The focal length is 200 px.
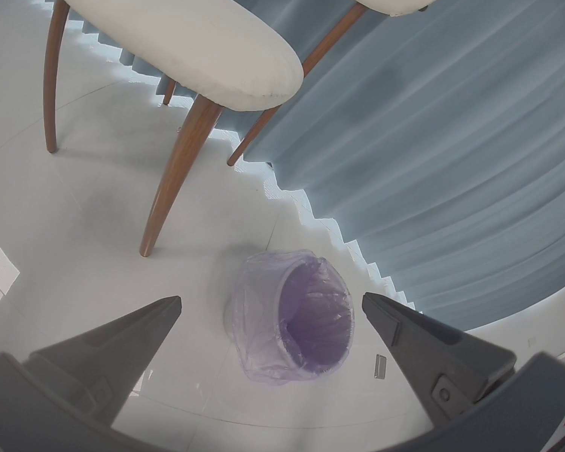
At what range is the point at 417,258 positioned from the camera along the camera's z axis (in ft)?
2.877

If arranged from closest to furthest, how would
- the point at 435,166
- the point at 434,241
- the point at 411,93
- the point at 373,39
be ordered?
the point at 373,39 < the point at 411,93 < the point at 435,166 < the point at 434,241

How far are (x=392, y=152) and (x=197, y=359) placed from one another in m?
0.838

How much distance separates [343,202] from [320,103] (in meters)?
0.395

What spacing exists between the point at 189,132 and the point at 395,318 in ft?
0.670

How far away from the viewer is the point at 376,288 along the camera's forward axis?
1.052 meters

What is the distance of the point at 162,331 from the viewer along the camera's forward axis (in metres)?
0.078

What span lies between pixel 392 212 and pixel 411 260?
32.8 cm

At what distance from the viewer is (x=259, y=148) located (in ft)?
2.124

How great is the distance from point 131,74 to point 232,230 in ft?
2.538

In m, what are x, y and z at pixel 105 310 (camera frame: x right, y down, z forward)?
(-0.379, 0.199, 0.313)

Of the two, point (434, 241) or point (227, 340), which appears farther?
point (434, 241)

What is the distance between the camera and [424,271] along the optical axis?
0.943m

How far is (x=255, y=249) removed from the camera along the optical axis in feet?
2.039

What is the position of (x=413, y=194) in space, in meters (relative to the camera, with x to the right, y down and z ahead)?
(0.506, -0.110, 0.671)

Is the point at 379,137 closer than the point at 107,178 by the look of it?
No

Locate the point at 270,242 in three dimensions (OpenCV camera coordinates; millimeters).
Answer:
(-40, 57, 687)

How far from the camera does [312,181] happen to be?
74.9 cm

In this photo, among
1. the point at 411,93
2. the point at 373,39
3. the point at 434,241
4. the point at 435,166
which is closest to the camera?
the point at 373,39

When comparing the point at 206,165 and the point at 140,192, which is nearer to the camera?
the point at 140,192

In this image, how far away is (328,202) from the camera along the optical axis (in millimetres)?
804

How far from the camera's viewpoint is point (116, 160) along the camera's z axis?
40.5 cm

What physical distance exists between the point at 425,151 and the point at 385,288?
2.802ft
